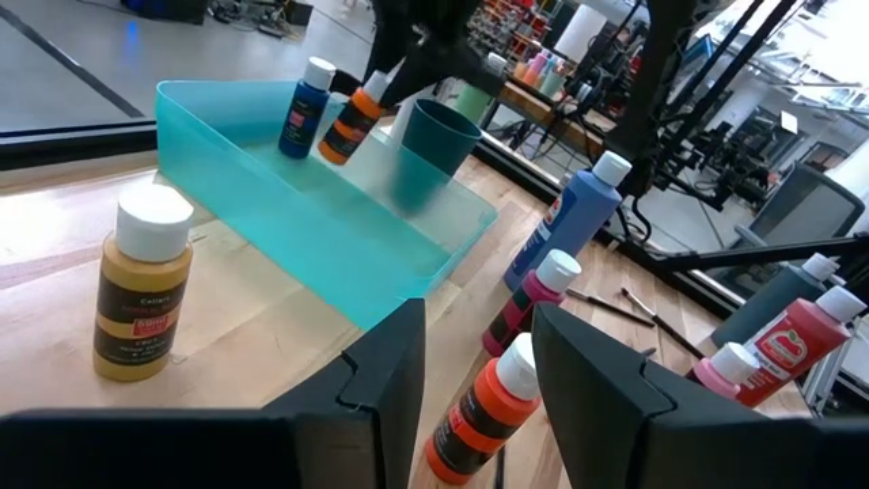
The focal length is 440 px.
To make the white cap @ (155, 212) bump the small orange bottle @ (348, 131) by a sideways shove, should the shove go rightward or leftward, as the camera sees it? rightward
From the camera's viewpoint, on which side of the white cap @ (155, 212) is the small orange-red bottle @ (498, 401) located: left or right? right
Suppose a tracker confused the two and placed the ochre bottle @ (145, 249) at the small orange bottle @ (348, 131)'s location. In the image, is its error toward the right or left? right
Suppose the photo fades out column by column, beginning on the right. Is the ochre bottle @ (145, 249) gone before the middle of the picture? no
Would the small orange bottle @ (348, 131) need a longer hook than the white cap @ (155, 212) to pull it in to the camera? yes
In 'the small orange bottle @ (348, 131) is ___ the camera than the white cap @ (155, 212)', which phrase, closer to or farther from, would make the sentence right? farther from
